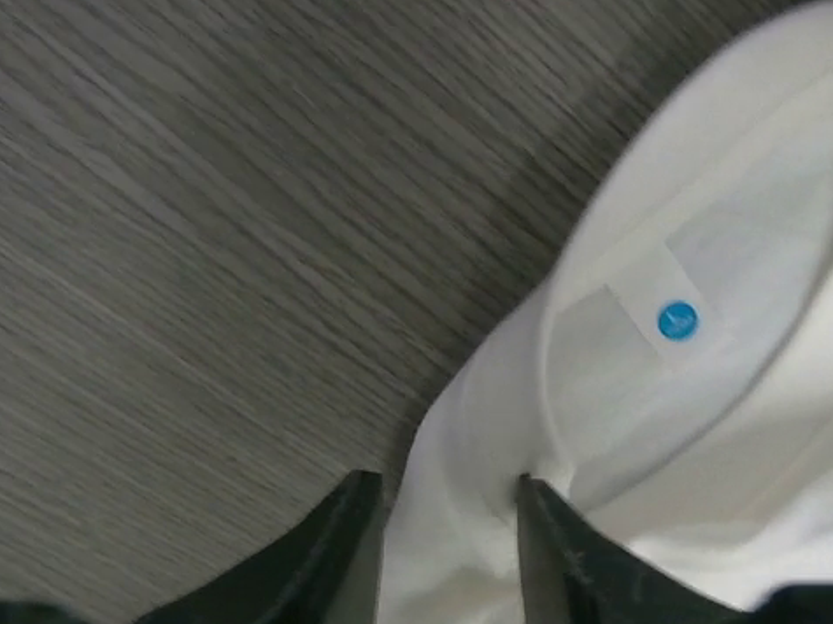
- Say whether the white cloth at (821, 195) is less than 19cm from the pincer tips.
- Yep.
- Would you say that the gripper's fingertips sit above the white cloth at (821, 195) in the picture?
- Nope.
